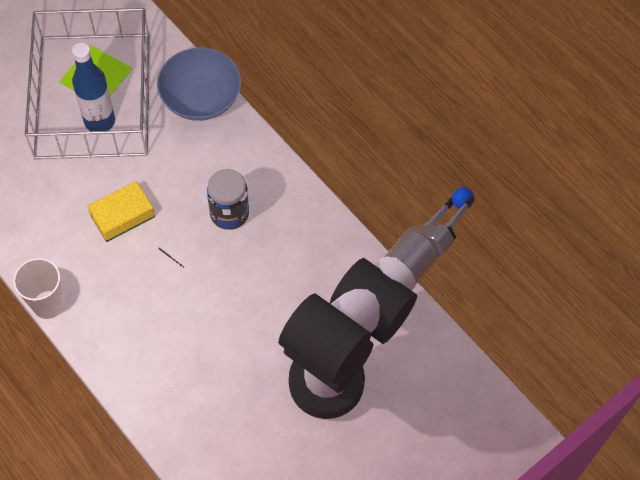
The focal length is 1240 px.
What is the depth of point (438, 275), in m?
3.197
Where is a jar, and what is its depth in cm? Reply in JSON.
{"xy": [228, 199], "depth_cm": 217.8}
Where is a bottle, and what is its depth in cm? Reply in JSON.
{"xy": [91, 91], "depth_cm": 223.3}
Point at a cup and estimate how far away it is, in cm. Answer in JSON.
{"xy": [38, 285], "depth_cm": 218.4}
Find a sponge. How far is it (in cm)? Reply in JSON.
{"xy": [121, 211], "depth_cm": 224.2}
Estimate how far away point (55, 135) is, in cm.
225.6
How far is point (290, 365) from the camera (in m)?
2.159
